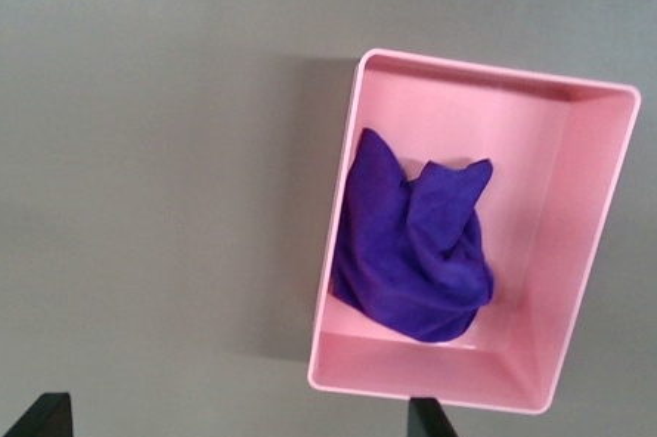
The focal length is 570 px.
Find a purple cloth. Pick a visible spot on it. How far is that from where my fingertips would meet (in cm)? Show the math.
Where the fingertips would meet: at (246, 409), depth ≈ 16.4 cm
Purple cloth: at (409, 266), depth ≈ 59.9 cm
Ahead = object depth − fingertip depth = 59.9 − 16.4 = 43.5 cm
Right of the fingertips ≈ 14.2 cm
Down from the fingertips ≈ 0.8 cm
Distance = √(ahead² + right² + down²) = √(43.5² + 14.2² + 0.8²) = 45.8 cm
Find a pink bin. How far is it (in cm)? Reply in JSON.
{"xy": [554, 133], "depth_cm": 59.3}
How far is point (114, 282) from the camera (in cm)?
63.4
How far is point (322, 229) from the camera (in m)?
0.620
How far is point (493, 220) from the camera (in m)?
0.619
